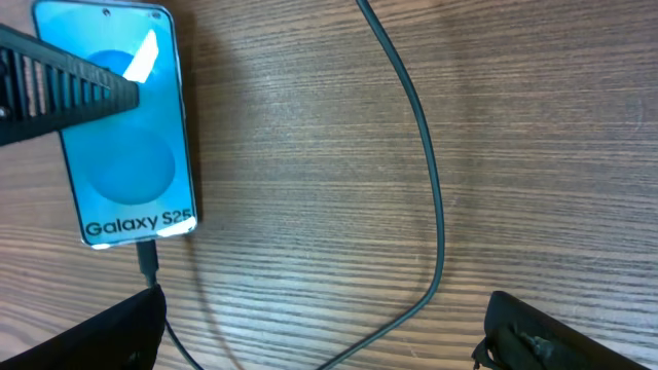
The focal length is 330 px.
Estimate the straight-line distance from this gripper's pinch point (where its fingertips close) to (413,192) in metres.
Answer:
0.109

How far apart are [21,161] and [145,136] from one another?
0.613 feet

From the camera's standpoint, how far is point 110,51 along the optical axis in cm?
18.6

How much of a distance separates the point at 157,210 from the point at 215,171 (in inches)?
1.74

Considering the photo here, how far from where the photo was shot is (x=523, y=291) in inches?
6.97

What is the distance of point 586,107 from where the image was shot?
15.3 centimetres

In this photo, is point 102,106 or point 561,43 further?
point 102,106

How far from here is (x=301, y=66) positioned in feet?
0.638

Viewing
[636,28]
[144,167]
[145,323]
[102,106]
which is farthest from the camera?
[144,167]

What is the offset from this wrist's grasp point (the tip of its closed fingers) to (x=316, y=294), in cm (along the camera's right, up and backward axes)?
(-0.6, -3.8, -12.5)

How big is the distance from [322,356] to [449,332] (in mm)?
87

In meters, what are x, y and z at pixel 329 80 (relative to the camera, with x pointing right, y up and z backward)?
(0.002, 0.059, -0.191)

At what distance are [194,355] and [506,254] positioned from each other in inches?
9.59

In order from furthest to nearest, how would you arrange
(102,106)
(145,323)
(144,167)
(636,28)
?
(144,167)
(102,106)
(636,28)
(145,323)

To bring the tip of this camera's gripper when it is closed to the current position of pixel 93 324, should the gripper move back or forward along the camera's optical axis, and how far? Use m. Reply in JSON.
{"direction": "back", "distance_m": 0.025}

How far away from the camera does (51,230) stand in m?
0.299

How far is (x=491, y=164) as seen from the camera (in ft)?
0.561

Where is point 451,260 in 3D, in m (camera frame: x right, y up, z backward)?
(0.071, -0.043, -0.187)

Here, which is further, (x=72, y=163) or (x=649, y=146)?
(x=72, y=163)

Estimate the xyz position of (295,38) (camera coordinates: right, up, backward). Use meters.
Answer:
(-0.018, 0.084, -0.193)

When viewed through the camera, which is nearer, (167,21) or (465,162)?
(465,162)

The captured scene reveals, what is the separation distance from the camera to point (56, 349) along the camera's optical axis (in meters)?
0.060

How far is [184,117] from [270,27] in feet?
0.259

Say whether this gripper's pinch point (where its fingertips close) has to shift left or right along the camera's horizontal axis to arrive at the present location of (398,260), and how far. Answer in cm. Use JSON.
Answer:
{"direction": "right", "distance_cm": 4.3}

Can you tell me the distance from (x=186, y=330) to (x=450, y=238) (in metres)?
0.216

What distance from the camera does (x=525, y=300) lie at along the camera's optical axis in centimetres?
17.7

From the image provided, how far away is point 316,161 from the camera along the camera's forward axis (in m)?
0.203
